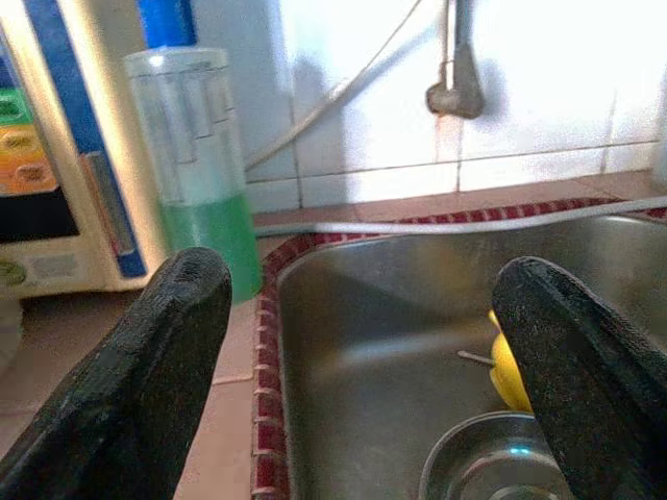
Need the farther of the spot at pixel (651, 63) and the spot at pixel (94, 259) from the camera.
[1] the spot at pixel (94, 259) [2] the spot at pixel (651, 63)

[2] the spot at pixel (651, 63)

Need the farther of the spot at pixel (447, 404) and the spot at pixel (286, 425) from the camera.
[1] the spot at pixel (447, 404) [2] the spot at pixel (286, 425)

[1] the spot at pixel (447, 404)

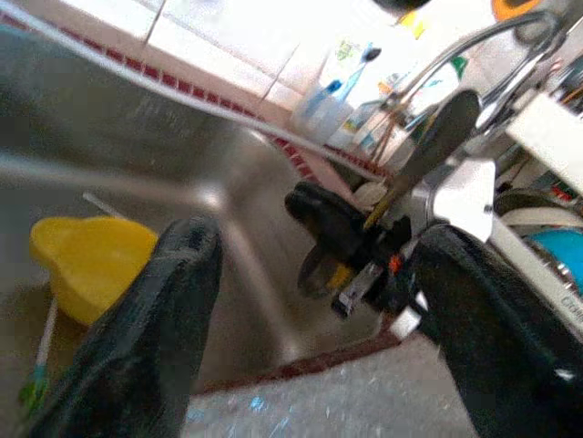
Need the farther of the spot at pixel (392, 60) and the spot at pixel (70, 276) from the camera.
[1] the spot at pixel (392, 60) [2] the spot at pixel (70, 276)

[1] the spot at pixel (392, 60)

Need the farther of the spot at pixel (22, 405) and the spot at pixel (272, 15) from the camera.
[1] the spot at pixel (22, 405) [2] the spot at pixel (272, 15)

[2] the spot at pixel (272, 15)

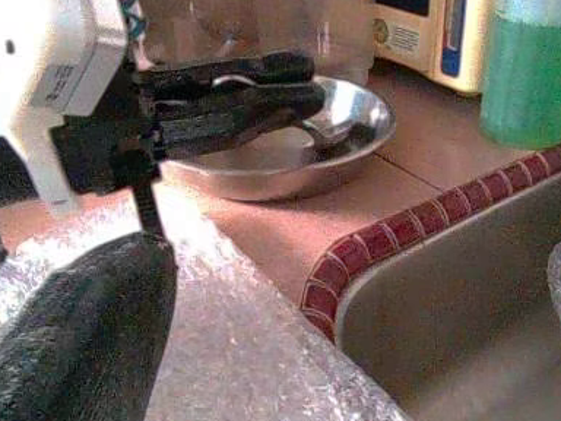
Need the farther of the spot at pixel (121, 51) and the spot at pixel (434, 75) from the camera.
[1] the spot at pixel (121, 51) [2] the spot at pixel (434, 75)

[2] the spot at pixel (434, 75)

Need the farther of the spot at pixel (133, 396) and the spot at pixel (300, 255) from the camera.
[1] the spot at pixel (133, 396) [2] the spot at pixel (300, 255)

[2] the spot at pixel (300, 255)

